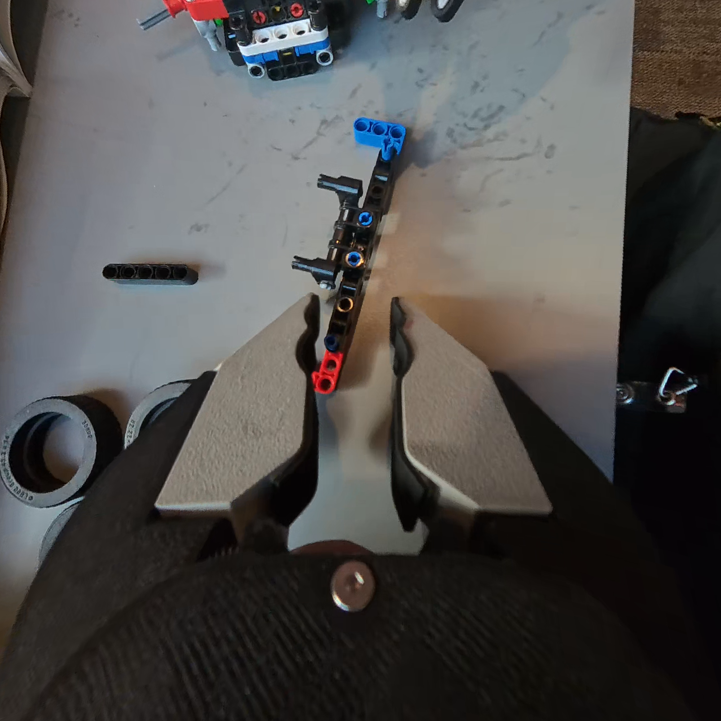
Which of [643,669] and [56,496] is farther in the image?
[56,496]

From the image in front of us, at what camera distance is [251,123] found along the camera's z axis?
16.2 cm

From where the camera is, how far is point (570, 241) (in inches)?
5.91

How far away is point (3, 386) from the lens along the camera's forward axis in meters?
0.162

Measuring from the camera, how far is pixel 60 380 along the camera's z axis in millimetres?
161

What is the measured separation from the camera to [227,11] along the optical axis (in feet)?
0.443

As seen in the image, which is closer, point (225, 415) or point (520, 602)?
point (520, 602)

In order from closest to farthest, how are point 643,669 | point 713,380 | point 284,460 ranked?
point 643,669 < point 284,460 < point 713,380

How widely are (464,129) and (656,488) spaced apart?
169 millimetres

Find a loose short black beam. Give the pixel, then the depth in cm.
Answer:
[150, 274], 15.8 cm

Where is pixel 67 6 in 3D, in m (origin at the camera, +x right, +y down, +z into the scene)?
(-0.151, -0.184, 0.171)

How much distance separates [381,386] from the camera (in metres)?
0.152

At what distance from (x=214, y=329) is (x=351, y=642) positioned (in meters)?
0.136

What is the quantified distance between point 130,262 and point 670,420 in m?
0.241

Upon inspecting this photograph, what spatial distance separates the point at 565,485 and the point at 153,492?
75mm

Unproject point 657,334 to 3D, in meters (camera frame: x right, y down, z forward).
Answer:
(0.121, -0.012, 0.149)

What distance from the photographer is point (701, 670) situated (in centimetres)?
4.9

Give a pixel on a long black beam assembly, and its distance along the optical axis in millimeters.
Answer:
(357,257), 135 millimeters

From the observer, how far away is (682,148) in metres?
0.234

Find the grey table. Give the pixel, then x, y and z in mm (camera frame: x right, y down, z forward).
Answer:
(509,191), at (65, -74, 153)
